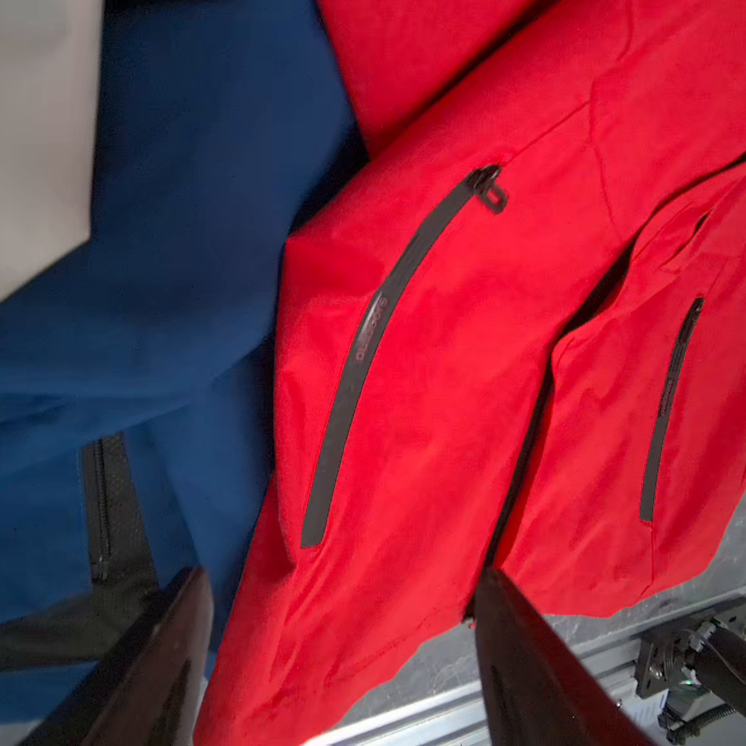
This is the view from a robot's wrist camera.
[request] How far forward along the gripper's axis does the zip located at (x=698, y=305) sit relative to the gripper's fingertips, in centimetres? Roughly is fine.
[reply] 25 cm
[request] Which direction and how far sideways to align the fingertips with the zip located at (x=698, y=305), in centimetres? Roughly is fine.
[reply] 28 cm right
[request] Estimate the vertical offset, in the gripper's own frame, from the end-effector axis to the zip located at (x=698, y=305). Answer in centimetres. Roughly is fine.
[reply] 3 cm down
